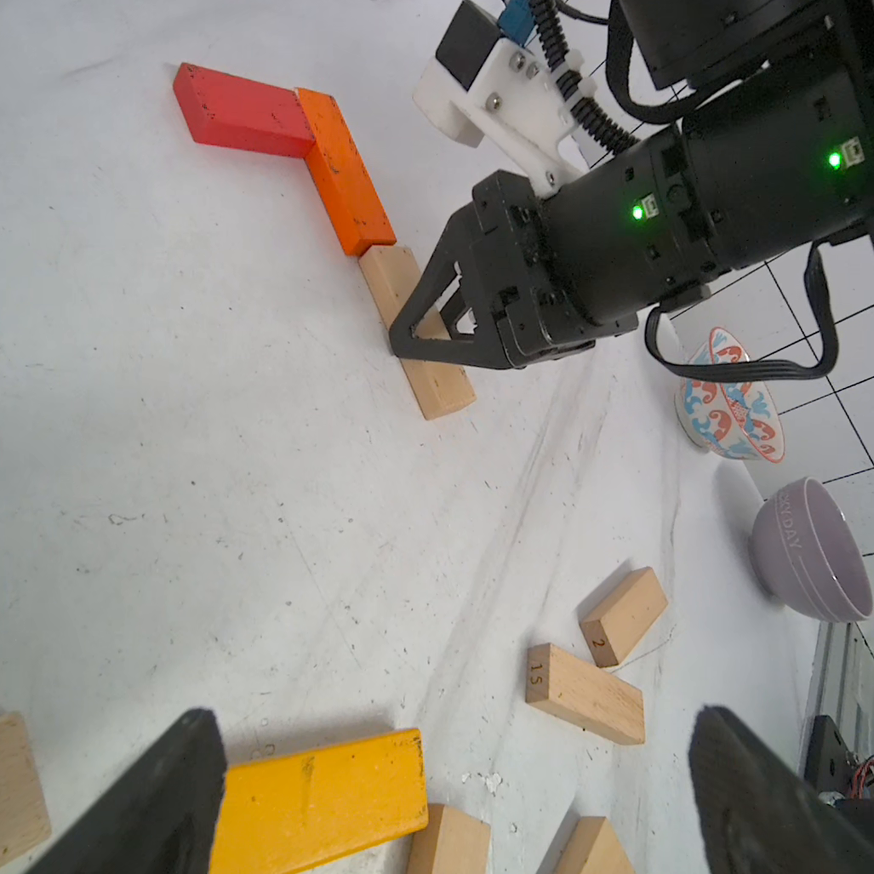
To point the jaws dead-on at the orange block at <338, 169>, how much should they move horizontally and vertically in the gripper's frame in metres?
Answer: Left by 0.054 m / up by 0.057 m
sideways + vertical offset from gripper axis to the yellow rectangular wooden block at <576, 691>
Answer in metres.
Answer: Right by 0.064 m / down by 0.149 m
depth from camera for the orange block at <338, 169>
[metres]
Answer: 0.301 m
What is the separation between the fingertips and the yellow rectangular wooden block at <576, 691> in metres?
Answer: 0.205 m
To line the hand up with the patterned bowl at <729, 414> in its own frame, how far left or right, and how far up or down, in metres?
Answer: Right by 0.230 m / down by 0.125 m
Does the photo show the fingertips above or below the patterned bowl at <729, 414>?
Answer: Below
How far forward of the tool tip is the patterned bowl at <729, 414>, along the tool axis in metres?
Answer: 0.347 m
